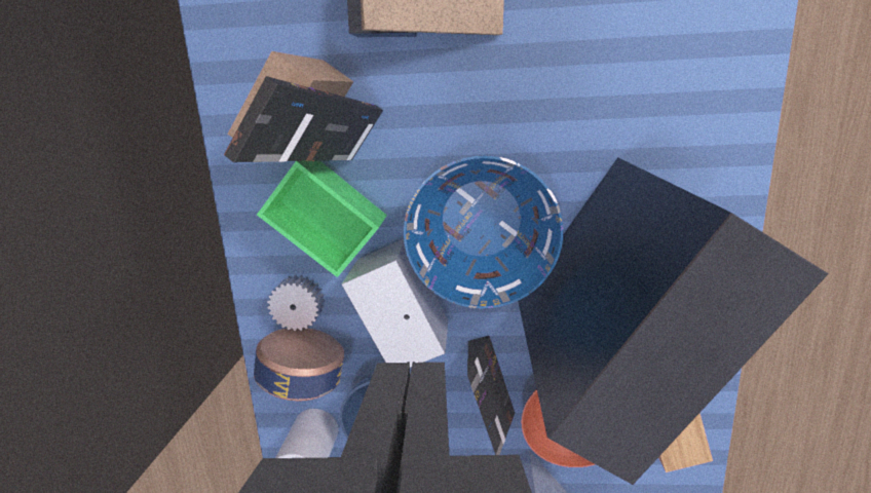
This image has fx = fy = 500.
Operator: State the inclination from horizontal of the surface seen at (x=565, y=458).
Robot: roughly 63°
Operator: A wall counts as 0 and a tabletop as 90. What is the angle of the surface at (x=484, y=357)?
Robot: roughly 19°
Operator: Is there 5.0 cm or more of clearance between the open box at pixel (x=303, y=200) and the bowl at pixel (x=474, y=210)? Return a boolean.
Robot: false
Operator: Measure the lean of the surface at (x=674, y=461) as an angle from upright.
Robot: roughly 90°
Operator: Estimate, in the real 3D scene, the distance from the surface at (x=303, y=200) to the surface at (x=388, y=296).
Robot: roughly 13.3 cm
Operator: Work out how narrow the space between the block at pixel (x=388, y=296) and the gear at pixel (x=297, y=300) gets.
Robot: roughly 5.0 cm
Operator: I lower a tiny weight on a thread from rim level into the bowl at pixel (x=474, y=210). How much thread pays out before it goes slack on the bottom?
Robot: roughly 5.5 cm
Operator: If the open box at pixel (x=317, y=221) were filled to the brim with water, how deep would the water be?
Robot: roughly 4.2 cm
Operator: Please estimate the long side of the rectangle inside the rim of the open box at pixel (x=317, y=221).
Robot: roughly 8.4 cm
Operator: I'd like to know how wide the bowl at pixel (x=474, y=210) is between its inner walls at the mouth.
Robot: roughly 13.2 cm
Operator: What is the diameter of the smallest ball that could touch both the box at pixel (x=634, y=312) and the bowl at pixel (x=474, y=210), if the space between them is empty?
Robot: roughly 0.8 cm
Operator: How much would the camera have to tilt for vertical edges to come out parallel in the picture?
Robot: roughly 72°
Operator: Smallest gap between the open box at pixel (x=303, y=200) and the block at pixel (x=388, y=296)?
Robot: roughly 0.6 cm
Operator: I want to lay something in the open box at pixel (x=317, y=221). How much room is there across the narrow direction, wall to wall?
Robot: roughly 5.6 cm
